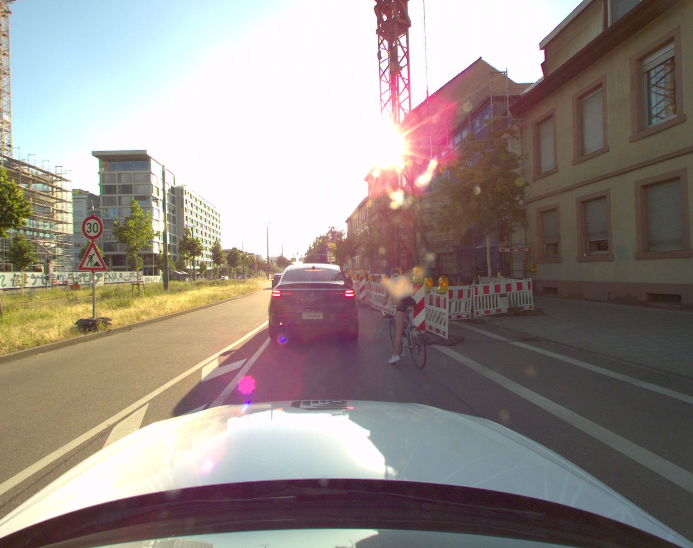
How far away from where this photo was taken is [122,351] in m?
6.42

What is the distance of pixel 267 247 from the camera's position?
72556mm

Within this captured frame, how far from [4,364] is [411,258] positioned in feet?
46.4

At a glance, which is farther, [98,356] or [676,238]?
[676,238]

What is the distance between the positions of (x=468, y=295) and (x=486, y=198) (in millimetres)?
3202

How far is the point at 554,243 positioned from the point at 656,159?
20.0 feet

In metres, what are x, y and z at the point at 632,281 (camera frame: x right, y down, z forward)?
(8.73, 0.22, 11.63)

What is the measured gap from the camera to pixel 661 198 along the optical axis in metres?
10.9

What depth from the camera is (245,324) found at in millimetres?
9976

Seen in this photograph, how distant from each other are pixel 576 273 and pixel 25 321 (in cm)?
1900

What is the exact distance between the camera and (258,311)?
13.3 metres

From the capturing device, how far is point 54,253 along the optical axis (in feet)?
191

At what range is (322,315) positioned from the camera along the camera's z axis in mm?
7140

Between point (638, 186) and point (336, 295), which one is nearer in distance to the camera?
point (336, 295)

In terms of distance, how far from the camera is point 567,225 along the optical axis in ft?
46.3

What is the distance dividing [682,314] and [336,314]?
9087 millimetres

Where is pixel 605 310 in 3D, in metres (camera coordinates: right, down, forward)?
(7.55, 1.04, 11.06)

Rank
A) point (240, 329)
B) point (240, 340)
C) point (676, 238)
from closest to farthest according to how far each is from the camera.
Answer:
1. point (240, 340)
2. point (240, 329)
3. point (676, 238)

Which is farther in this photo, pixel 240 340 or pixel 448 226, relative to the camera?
pixel 448 226

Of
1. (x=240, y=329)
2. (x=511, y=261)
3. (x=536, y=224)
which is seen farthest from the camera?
(x=511, y=261)

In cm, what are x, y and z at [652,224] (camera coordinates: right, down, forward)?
(893, -145, 1115)

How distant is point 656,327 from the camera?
838 cm

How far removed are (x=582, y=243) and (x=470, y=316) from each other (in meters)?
5.84
